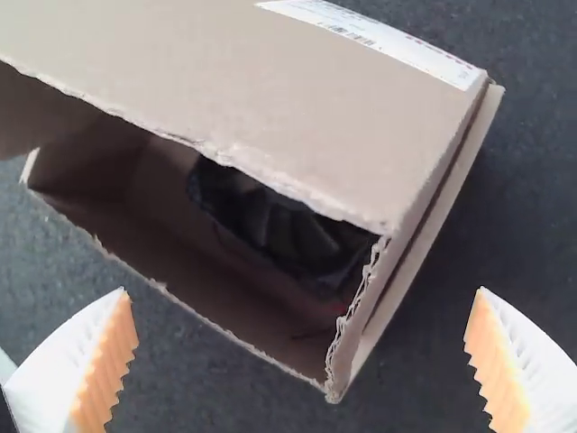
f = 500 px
- For the point at (455, 354) and the point at (517, 375), whose distance to the camera is larger?
(A) the point at (455, 354)
(B) the point at (517, 375)
- A
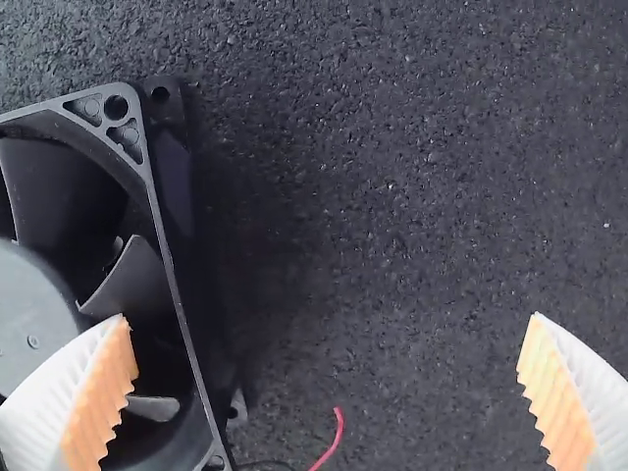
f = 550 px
- For the point at (88, 234) and the point at (457, 191), whose distance to the camera is larger?
(A) the point at (457, 191)
(B) the point at (88, 234)
- A
